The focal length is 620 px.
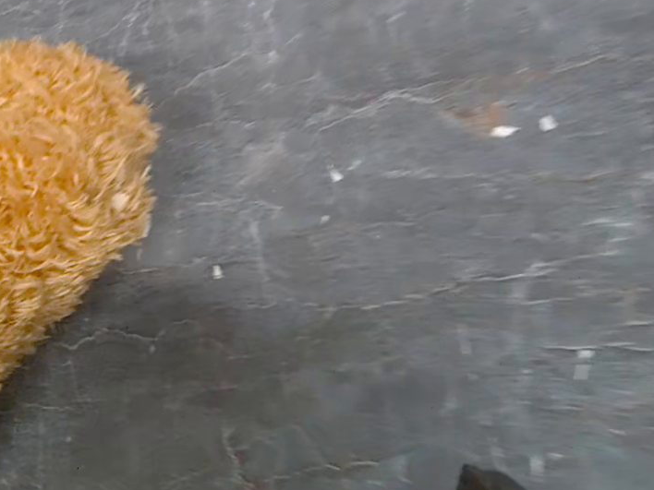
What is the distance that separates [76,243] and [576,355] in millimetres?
144

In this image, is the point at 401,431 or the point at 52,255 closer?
the point at 52,255

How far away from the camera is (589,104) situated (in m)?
0.242

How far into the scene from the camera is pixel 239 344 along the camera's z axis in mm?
202

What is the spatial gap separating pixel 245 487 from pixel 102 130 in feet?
0.339

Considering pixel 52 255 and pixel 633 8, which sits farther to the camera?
pixel 633 8

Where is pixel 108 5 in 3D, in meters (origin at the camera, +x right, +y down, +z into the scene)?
(-0.101, -0.105, 0.267)

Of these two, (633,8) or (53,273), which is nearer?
(53,273)

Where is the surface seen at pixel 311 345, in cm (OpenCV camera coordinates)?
(-0.7, 2.9, 20.2)

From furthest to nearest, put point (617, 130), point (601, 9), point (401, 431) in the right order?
point (601, 9) → point (617, 130) → point (401, 431)

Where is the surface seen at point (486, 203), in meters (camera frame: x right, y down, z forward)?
(0.048, -0.014, 0.225)

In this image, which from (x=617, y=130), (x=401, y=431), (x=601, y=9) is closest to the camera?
(x=401, y=431)

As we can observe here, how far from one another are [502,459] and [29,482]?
5.33 inches

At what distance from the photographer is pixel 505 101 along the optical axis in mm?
242

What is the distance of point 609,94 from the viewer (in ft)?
0.797

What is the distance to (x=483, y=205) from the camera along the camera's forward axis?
22.4 cm

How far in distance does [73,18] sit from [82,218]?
16.4cm

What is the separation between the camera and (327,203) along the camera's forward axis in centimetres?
22.4

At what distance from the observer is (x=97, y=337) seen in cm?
20.0

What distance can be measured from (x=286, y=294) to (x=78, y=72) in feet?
0.316

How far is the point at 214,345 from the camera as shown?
0.659ft

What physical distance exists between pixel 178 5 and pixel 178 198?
0.315 feet

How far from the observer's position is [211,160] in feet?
0.757
